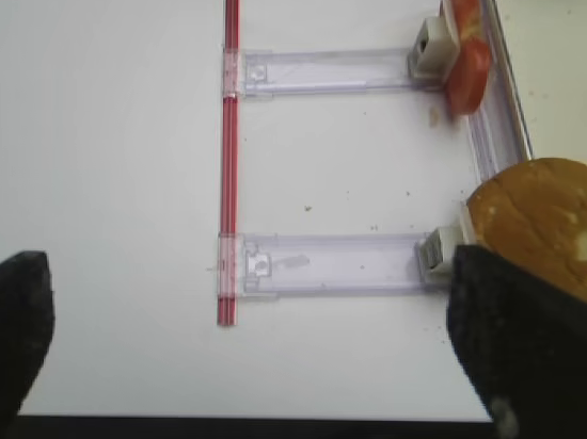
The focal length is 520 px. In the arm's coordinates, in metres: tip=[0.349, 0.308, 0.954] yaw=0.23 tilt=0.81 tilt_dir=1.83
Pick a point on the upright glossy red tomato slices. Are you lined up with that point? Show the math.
Upright glossy red tomato slices: pixel (464, 57)
Going straight down, the gripper lands at: (258, 360)
Gap right in the picture ≈ 0.125 m
Gap up in the picture ≈ 0.163 m
Picture right, in the arm's axes = (cos(yaw), sin(yaw)) = (cos(0.23), sin(0.23)) = (0.974, 0.228)
Picture up, in the arm's axes = (-sin(yaw), cos(yaw)) = (-0.228, 0.974)
Move = gap right × picture right + gap up × picture up = 0.125 × (0.974, 0.228) + 0.163 × (-0.228, 0.974) = (0.085, 0.187) m
Target = tip + move = (0.349, 0.308) + (0.085, 0.187) = (0.434, 0.495) m
Length of the move = √(0.085² + 0.187²) = 0.205 m
Lined up (within 0.02 m)? 0.205 ≥ 0.02, so no
